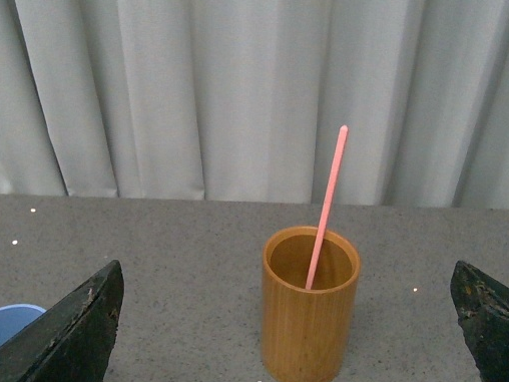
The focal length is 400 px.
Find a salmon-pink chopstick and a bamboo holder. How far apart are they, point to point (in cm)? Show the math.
Salmon-pink chopstick: at (343, 133), depth ≈ 34.9 cm
Bamboo holder: at (305, 322), depth ≈ 31.8 cm
Difference across the image ≈ 15.9 cm
Depth difference = 34.9 - 31.8 = 3.1 cm
Distance = √(difference across the image² + depth difference²) = √(15.9² + 3.1²) = 16.2 cm
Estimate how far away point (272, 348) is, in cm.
35.8
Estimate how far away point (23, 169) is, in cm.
62.7
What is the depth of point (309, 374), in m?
0.353
